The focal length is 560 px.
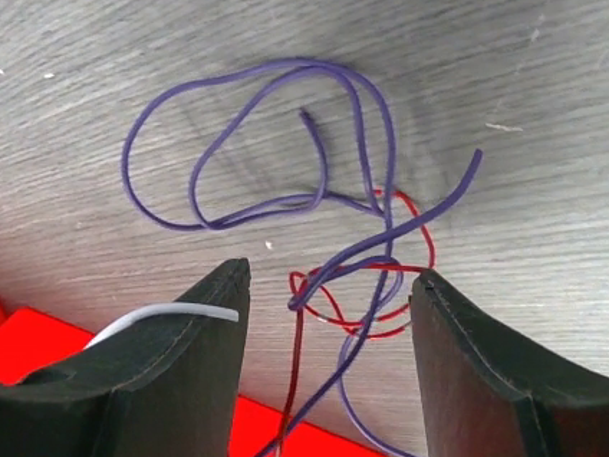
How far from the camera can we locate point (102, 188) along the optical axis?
21.7cm

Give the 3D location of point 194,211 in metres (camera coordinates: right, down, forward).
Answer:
(-0.039, -0.006, 0.202)

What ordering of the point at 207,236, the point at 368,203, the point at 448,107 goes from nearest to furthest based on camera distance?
the point at 448,107
the point at 368,203
the point at 207,236

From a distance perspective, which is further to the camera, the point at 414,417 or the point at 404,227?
the point at 414,417

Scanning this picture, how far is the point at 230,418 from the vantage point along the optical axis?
0.438 ft

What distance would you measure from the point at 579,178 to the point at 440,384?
63 millimetres

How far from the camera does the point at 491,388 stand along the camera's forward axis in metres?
0.073

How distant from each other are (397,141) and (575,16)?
5.3 cm

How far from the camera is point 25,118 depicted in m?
0.206

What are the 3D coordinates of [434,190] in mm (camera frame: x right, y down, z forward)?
(36, -11, 153)

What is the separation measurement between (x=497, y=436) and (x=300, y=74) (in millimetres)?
103

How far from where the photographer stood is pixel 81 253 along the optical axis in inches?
10.21

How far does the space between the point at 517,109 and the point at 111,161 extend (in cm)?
14.1

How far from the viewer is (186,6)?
0.475 ft

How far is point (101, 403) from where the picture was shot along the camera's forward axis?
6.2 centimetres

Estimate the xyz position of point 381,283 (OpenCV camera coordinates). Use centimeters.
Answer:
(2.5, 1.8, 18.4)

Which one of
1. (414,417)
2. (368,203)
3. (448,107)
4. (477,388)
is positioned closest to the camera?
(477,388)

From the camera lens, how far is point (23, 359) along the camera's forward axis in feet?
0.996

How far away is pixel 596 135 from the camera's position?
0.123m

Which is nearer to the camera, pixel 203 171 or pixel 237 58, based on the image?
pixel 237 58

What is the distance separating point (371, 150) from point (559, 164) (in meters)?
0.048

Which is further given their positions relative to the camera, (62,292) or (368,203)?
(62,292)

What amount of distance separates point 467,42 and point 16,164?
187 mm
